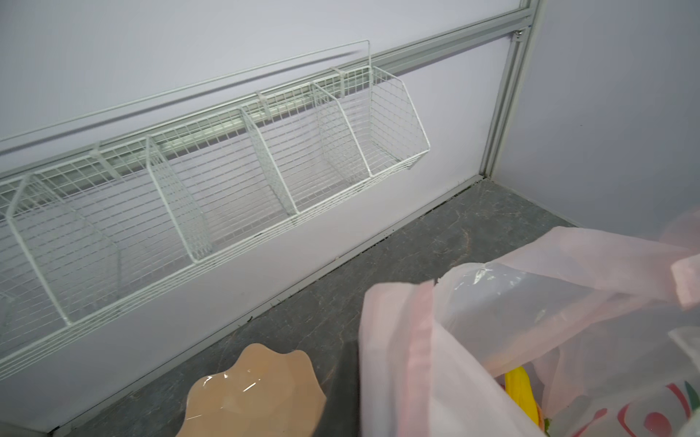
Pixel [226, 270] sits 0.49 m from the camera.
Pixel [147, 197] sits 0.35 m from the camera.
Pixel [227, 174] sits 0.40 m from the camera.
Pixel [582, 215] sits 0.62 m from the camera.
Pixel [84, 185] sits 0.29 m from the camera.
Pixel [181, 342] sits 0.51 m from the camera.
